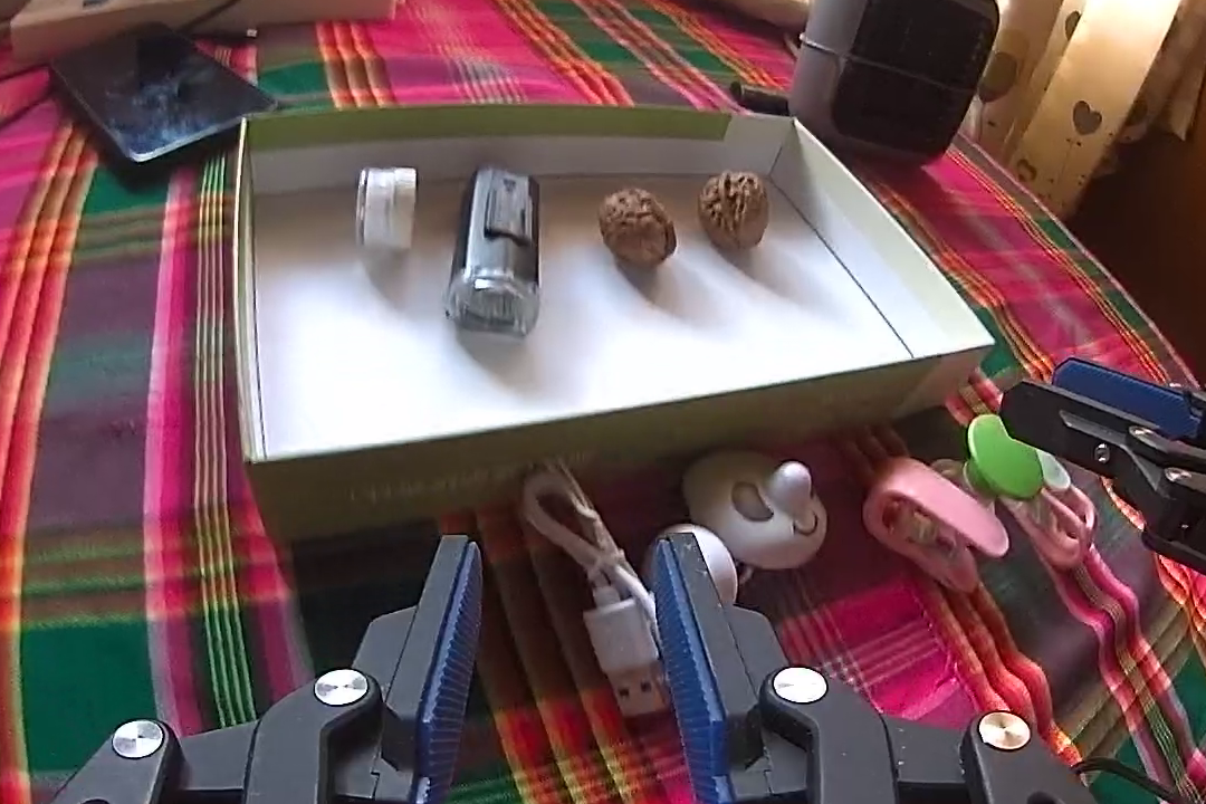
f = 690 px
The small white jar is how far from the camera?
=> 21.0 cm
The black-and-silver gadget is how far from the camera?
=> 20.2 cm
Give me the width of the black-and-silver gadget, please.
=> 2.5 cm
